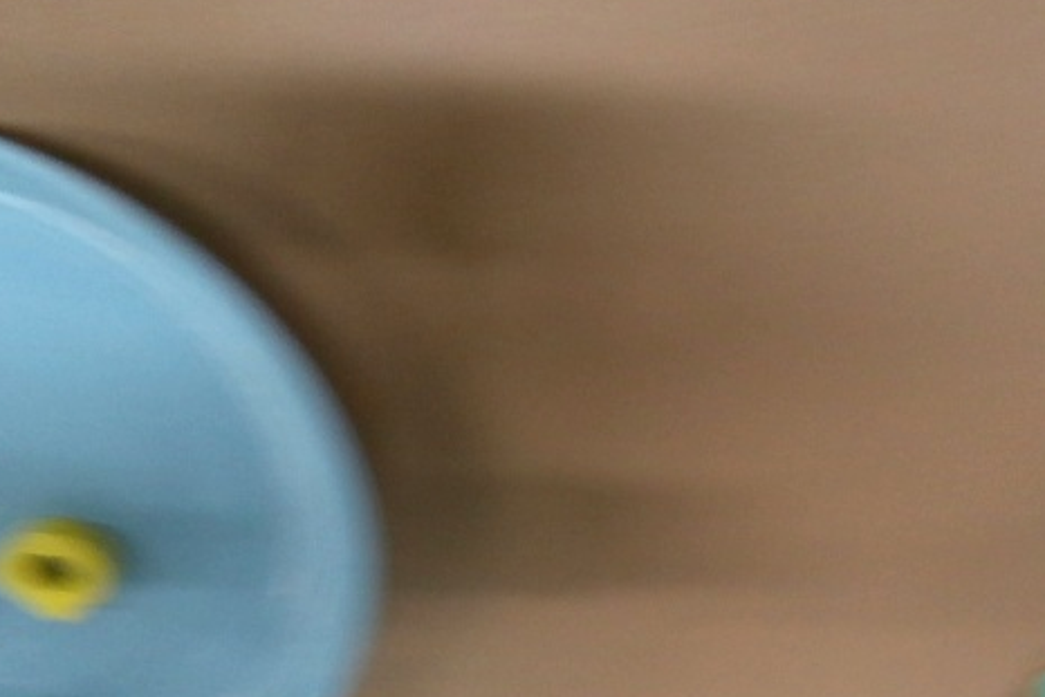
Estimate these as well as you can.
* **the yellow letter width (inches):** 1.1
